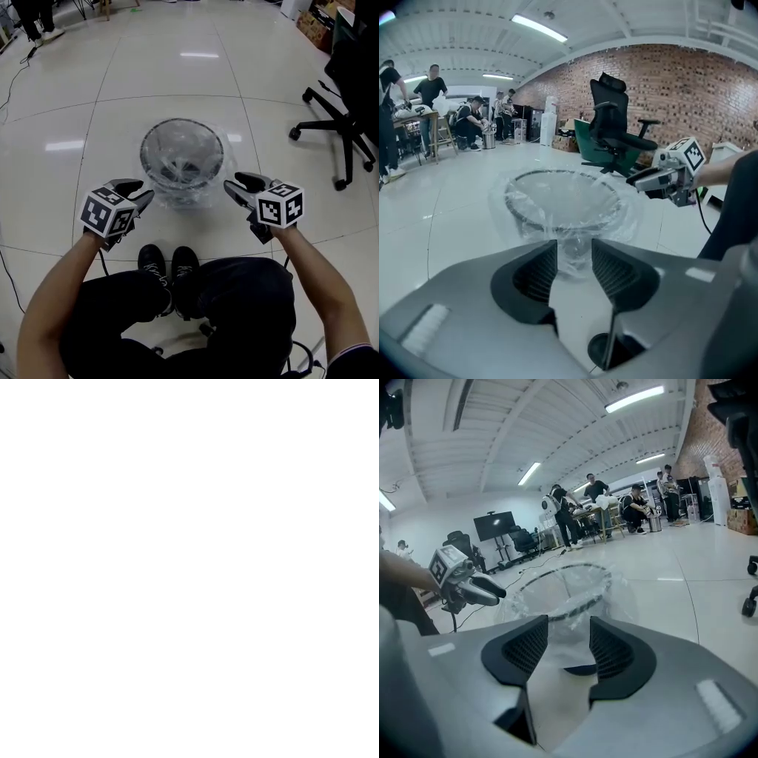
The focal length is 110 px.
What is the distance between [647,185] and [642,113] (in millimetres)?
1998

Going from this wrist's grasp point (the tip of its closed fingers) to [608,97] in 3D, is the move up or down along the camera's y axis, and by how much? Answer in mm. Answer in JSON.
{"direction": "up", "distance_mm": 1001}

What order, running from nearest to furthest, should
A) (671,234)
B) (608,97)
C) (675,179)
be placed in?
1. (675,179)
2. (671,234)
3. (608,97)

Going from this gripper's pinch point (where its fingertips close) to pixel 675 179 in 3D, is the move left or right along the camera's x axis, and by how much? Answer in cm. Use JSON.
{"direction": "right", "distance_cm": 22.1}

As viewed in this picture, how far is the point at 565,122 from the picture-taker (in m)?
2.182

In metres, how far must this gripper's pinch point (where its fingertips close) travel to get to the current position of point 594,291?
0.296

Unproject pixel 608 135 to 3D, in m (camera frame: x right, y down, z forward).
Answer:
(0.288, -0.393, 0.733)

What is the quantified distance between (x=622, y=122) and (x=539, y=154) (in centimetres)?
128.0

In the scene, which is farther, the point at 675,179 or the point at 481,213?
the point at 481,213

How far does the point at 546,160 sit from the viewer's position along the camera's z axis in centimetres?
148.5

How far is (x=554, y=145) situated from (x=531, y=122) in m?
1.345

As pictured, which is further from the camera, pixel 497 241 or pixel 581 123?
pixel 581 123

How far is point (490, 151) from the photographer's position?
1.746 meters

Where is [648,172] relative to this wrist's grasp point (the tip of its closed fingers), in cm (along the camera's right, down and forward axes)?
(19.1, -9.7, 14.1)

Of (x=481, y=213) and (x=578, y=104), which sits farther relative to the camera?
(x=578, y=104)

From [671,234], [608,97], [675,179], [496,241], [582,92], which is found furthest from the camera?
[582,92]

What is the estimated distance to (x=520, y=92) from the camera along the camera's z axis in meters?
3.798

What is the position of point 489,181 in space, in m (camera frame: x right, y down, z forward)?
(-0.606, -0.058, 0.774)

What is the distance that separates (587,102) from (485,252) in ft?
9.164

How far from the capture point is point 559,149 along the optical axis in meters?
2.393

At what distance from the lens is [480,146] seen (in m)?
2.096

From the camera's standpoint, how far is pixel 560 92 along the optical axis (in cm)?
244.4

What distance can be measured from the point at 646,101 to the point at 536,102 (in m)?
3.415

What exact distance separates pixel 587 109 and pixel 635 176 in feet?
8.092

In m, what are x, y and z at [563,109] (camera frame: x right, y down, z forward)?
(-0.174, -2.066, 2.551)

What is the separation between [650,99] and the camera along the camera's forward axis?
4.010 ft

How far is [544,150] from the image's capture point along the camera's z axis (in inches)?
83.60
